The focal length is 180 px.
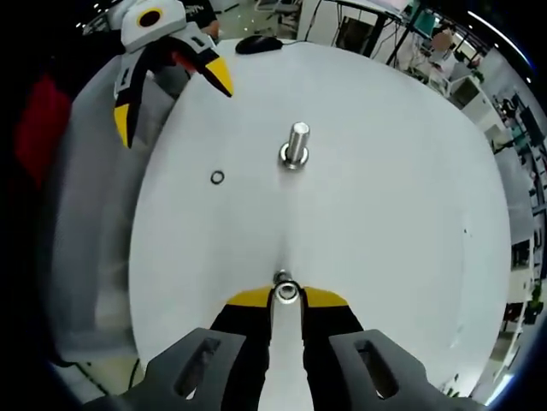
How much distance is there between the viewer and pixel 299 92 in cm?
25.7

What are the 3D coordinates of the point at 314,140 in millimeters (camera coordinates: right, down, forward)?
(47, -94, 233)

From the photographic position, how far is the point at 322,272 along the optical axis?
0.633ft

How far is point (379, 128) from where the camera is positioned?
25.2 centimetres

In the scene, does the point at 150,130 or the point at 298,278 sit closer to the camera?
the point at 298,278

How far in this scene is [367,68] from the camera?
0.306 metres

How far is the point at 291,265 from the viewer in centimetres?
19.3

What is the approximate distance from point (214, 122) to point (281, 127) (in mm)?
99

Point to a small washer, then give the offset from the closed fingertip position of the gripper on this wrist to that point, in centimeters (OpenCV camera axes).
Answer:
(287,292), offset (0.2, -0.1, -0.1)

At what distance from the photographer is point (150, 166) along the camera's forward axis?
0.695 ft

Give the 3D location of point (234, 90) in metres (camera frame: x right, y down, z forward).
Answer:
(-0.076, -0.202, 0.253)

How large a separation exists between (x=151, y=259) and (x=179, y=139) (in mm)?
171

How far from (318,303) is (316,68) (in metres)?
0.393

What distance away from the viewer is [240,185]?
21.2cm

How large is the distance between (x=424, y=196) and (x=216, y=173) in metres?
0.316

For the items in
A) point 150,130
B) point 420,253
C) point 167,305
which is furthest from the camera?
point 150,130

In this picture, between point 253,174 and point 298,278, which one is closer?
point 298,278

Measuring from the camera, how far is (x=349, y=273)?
0.194 meters
